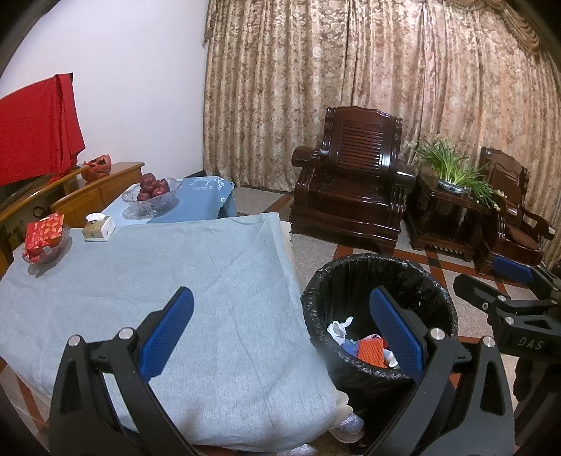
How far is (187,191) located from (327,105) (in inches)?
63.52

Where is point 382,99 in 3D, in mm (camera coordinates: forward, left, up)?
(1612, -942, 1230)

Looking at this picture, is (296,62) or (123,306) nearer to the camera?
(123,306)

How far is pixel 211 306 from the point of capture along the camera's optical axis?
401mm

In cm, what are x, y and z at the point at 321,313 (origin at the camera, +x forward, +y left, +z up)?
(43.9, -8.5, -18.1)

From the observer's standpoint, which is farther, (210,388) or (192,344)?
(192,344)

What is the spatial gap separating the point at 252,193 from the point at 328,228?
1189 mm

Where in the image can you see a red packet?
[44, 240]

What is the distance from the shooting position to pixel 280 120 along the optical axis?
6.951 feet

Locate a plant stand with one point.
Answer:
[452, 207]

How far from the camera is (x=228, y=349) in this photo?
1.045 ft

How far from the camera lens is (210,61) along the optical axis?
6.564 ft

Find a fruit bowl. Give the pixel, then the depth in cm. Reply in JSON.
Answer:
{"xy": [151, 193], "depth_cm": 74.0}

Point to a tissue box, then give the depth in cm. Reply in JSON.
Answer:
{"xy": [98, 228], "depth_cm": 54.4}

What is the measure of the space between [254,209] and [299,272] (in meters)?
0.951

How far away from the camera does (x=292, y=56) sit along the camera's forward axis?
1.724 m

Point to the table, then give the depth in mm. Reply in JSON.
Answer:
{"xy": [147, 277], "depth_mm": 451}

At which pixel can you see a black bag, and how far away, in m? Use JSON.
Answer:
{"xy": [382, 267], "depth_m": 0.507}

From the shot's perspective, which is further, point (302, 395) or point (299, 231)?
point (299, 231)

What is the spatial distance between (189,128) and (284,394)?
2.703 m

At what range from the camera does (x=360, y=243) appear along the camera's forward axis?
154.5 cm

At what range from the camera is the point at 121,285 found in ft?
1.356

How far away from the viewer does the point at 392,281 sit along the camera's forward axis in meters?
0.501
